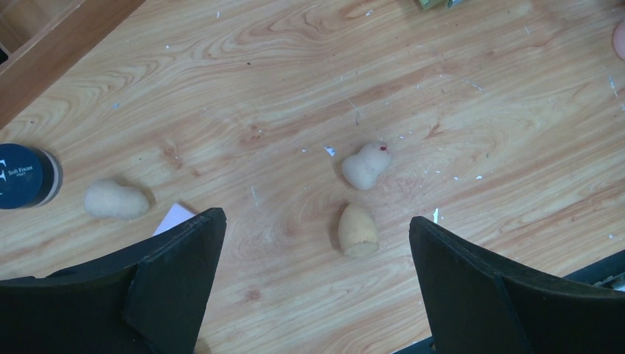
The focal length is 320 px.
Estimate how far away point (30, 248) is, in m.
0.324
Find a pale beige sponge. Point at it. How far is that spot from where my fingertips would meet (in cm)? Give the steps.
Where the fingertips would meet: pixel (316, 220), depth: about 14.9 cm
Pale beige sponge: pixel (357, 224), depth: about 30.6 cm
Forward = object depth - fingertip depth = 30.6 - 14.9 = 15.7 cm
Right of the fingertips: about 3.8 cm
Down from the fingertips: about 2.4 cm
Total distance = sqrt(forward^2 + right^2 + down^2) = sqrt(15.7^2 + 3.8^2 + 2.4^2) = 16.3 cm
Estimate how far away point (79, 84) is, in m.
0.332
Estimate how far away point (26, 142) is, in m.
0.327
